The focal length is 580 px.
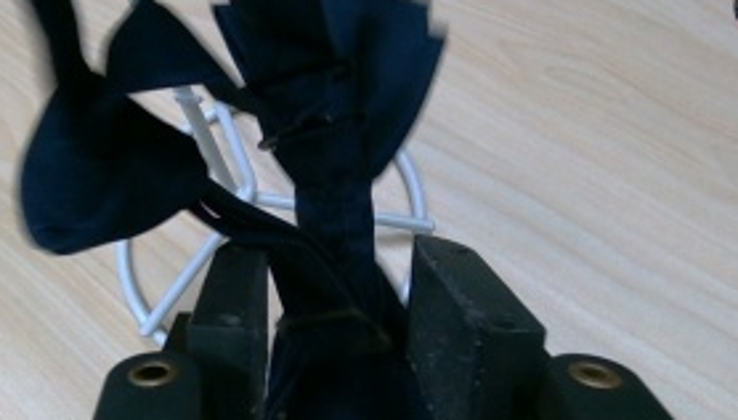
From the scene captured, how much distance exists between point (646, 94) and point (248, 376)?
252mm

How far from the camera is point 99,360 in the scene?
224mm

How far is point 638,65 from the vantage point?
28.1cm

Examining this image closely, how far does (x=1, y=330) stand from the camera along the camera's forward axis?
9.10 inches

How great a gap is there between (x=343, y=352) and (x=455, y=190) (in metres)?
0.145

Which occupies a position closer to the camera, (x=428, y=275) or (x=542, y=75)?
(x=428, y=275)

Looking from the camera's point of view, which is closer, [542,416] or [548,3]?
[542,416]

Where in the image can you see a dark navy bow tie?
(314, 195)

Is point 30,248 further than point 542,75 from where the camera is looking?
No

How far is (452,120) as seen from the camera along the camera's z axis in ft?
0.888

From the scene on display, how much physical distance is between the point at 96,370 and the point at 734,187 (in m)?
0.269

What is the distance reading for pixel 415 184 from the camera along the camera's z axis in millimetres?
252

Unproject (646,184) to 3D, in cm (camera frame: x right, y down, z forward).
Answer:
(11.2, -1.0, 25.3)

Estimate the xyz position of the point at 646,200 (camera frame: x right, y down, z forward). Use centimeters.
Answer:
(11.0, -0.3, 25.0)

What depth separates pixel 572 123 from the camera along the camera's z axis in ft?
0.878

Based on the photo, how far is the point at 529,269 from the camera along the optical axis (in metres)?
0.237

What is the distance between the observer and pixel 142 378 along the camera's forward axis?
0.066m

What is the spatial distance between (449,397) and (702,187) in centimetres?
20.9
